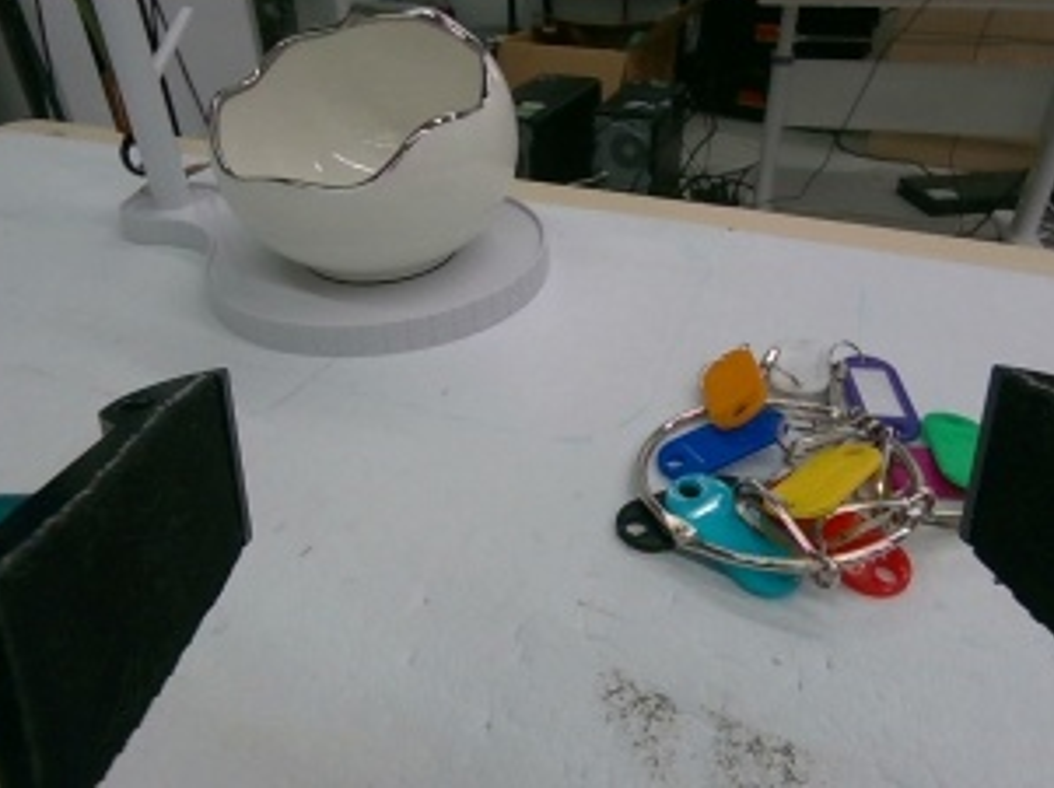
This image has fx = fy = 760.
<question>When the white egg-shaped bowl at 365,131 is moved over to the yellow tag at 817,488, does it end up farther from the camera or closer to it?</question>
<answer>closer</answer>
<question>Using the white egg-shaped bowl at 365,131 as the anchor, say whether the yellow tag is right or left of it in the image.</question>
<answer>right</answer>
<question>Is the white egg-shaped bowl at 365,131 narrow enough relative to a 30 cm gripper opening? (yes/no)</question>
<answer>yes</answer>
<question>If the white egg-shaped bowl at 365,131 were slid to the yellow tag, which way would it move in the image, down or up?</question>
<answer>down</answer>
